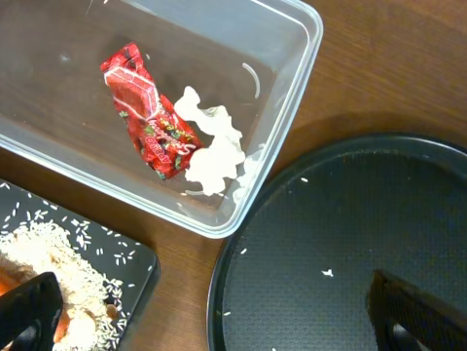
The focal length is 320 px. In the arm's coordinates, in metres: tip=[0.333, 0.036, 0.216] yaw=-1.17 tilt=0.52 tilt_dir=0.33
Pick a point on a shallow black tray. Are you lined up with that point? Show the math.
Shallow black tray: at (392, 203)
Spot straight below the gripper: (208, 236)
Gap right in the image ≈ 0.192 m
Gap up in the image ≈ 0.022 m
Image right, in the arm's axes = (cos(yaw), sin(yaw)) = (cos(-1.17), sin(-1.17)) = (0.390, -0.921)
Image up, in the arm's axes = (-sin(yaw), cos(yaw)) = (0.921, 0.390)
Move = gap right * image right + gap up * image up = 0.192 * (0.390, -0.921) + 0.022 * (0.921, 0.390) = (0.095, -0.168) m
Target = tip + move = (0.333, 0.036) + (0.095, -0.168) = (0.428, -0.132) m
Distance to move = sqrt(0.095^2 + (-0.168)^2) = 0.193 m
Lined up (within 0.02 m)? 0.193 >= 0.02, so no
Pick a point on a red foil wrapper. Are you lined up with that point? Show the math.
Red foil wrapper: at (164, 139)
Spot straight below the gripper: (208, 236)
Gap right in the image ≈ -0.043 m
Gap up in the image ≈ 0.083 m
Image right, in the arm's axes = (cos(yaw), sin(yaw)) = (cos(-1.17), sin(-1.17)) = (0.390, -0.921)
Image up, in the arm's axes = (-sin(yaw), cos(yaw)) = (0.921, 0.390)
Move = gap right * image right + gap up * image up = -0.043 * (0.390, -0.921) + 0.083 * (0.921, 0.390) = (0.060, 0.072) m
Target = tip + move = (0.333, 0.036) + (0.060, 0.072) = (0.393, 0.108) m
Distance to move = sqrt(0.060^2 + 0.072^2) = 0.094 m
Lined up (within 0.02 m)? 0.094 >= 0.02, so no
